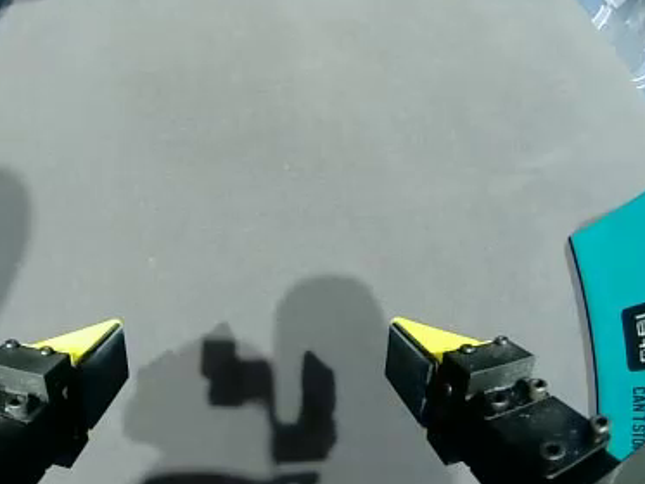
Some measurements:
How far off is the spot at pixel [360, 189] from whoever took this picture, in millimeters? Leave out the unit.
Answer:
275
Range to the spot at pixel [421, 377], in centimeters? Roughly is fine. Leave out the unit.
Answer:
9
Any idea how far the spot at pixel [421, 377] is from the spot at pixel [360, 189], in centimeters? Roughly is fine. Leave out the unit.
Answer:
20
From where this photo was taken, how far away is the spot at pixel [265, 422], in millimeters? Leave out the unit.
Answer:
219
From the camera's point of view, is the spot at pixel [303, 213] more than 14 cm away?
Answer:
yes
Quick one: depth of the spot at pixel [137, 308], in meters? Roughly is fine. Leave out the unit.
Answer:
0.23
